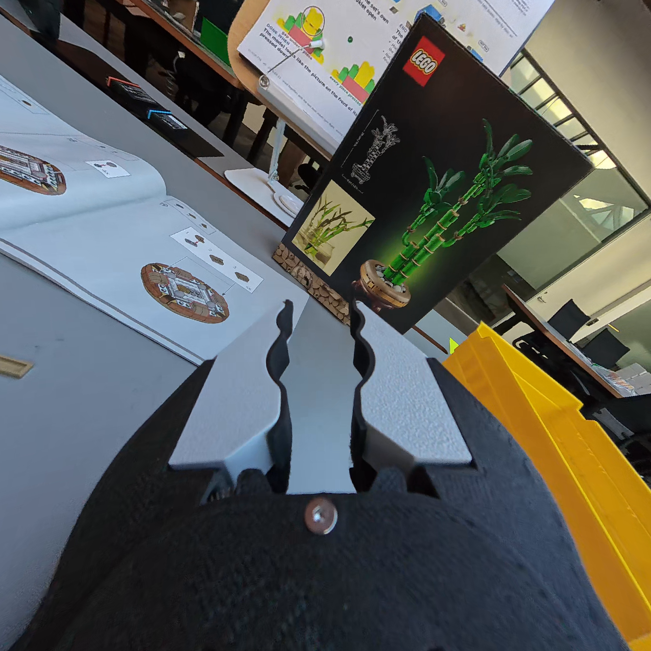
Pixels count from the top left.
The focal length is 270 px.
Okay, how far behind the grey bench at (88, 405) does pixel (393, 281) sit?
Options: 17.1 centimeters | 6.6 centimeters | 10.6 centimeters
17.1 centimeters
what depth is the open instruction booklet at (105, 225) at
Options: 42.2 centimeters | 22.5 centimeters
22.5 centimeters
Work out how far pixel (296, 27) is from the camera's viewpoint.
Options: 34.4 centimeters | 59.6 centimeters | 103.3 centimeters
34.4 centimeters
Check: pixel (251, 391) nearer than 20 centimeters to camera?
Options: No | Yes
Yes
What's the depth of pixel (40, 475) in this frame?
Options: 11.6 centimeters | 2.6 centimeters | 5.5 centimeters | 1.2 centimeters
11.6 centimeters
Find the distance between pixel (313, 190) and the camera.
Options: 30.5 centimeters | 62.5 centimeters | 14.9 centimeters
30.5 centimeters
the camera and pixel (626, 301) less than 800 centimeters apart?
Options: No | Yes
Yes
Depth estimate for pixel (290, 389), please.
Options: 22.8 centimeters | 43.0 centimeters | 81.1 centimeters | 12.1 centimeters
22.8 centimeters
